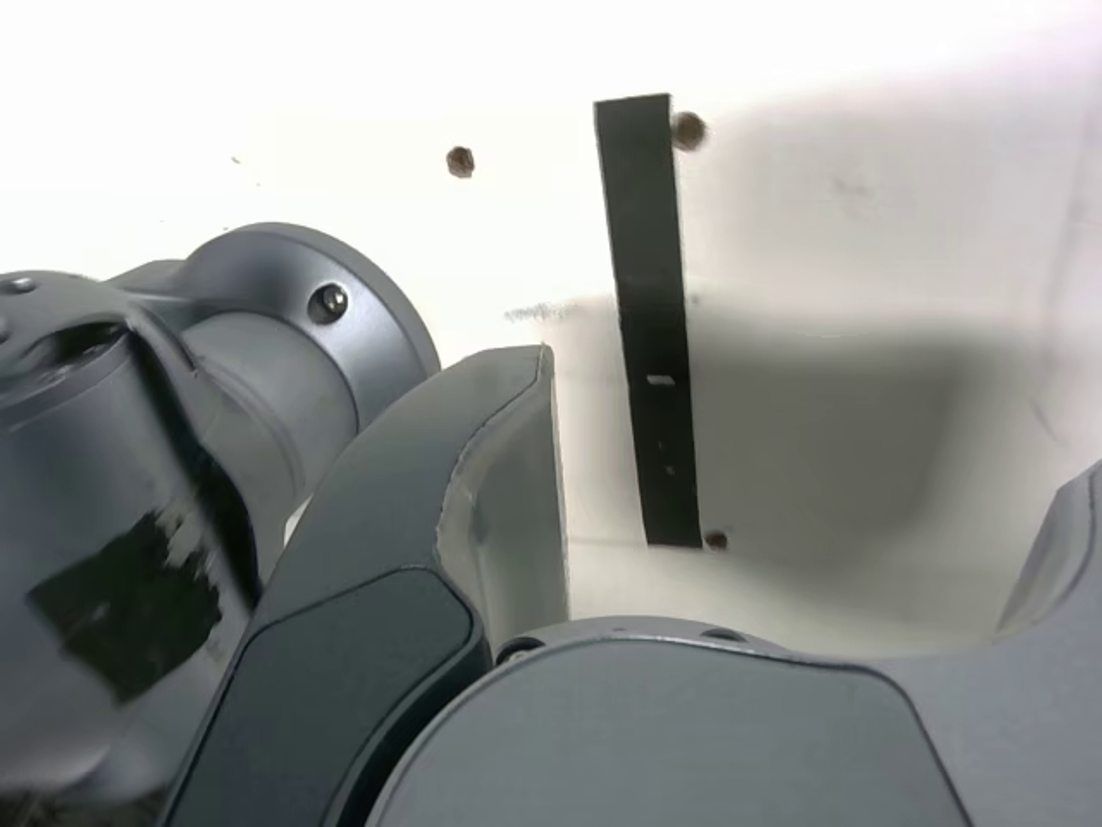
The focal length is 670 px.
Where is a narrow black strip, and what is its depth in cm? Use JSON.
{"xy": [632, 124], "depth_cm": 17.3}
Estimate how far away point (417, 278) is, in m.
0.21
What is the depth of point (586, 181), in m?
0.18
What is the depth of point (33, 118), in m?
0.23
